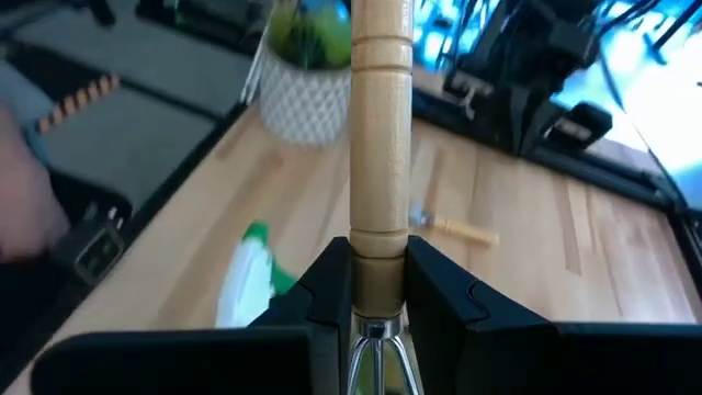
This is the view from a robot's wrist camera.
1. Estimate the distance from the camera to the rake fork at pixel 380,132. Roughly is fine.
90 millimeters
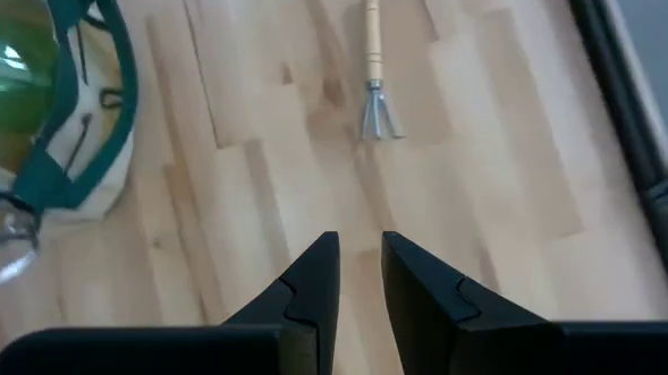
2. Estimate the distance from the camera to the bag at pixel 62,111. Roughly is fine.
272 millimeters
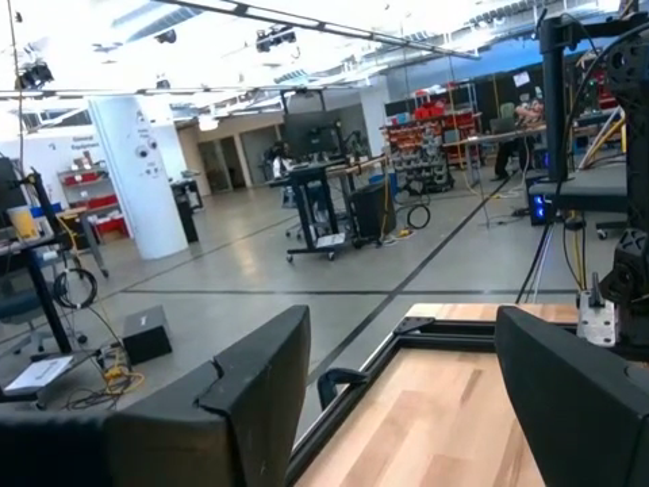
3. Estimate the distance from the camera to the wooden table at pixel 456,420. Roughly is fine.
540 millimeters
